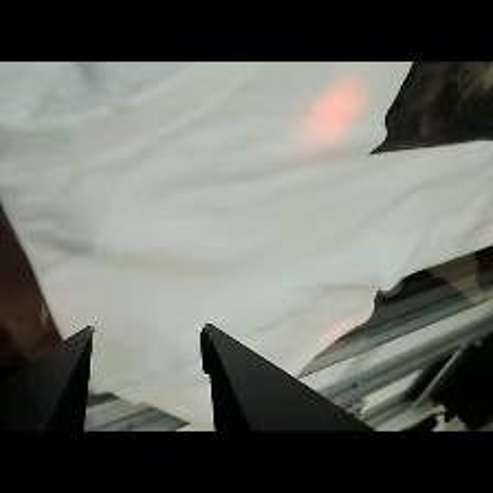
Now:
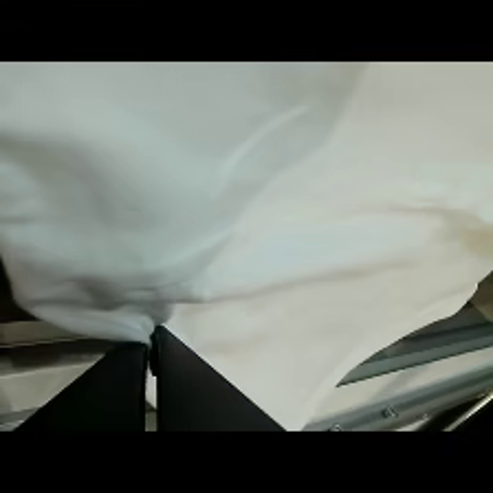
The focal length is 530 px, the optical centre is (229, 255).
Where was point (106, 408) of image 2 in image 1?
on the gripper
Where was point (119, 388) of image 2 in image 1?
on the gripper
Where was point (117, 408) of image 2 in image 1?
on the gripper
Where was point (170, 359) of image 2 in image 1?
on the gripper
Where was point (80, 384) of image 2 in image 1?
on the gripper
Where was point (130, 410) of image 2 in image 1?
on the gripper
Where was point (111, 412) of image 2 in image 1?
on the gripper
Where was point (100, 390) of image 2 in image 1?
on the gripper
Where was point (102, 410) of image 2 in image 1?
on the gripper
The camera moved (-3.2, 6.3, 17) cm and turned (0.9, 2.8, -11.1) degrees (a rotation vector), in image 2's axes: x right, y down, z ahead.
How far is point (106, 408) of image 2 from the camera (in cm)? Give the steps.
Same point in image 1: it moves with the camera, so can't triangulate
Depth by eye ~ 10.6 cm
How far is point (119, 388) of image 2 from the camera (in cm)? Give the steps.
Same point in image 1: it moves with the camera, so can't triangulate
Depth by eye ~ 11.6 cm
